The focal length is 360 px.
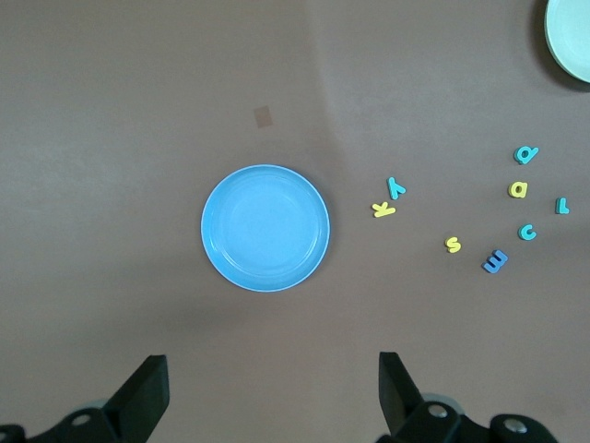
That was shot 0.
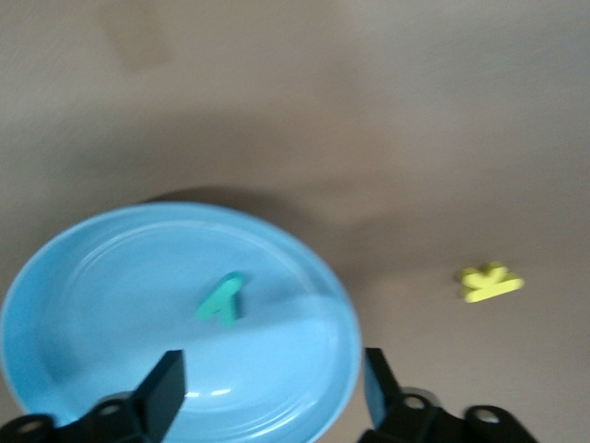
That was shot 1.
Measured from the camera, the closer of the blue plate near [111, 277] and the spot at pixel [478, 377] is the blue plate near [111, 277].
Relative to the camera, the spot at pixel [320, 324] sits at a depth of 21.9 cm.
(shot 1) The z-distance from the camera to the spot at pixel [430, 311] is 23.2 cm.
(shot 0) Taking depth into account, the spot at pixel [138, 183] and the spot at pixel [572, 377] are 79.7 cm apart.
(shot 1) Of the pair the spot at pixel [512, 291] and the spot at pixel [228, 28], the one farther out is the spot at pixel [512, 291].
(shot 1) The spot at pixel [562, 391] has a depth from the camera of 26.8 cm.
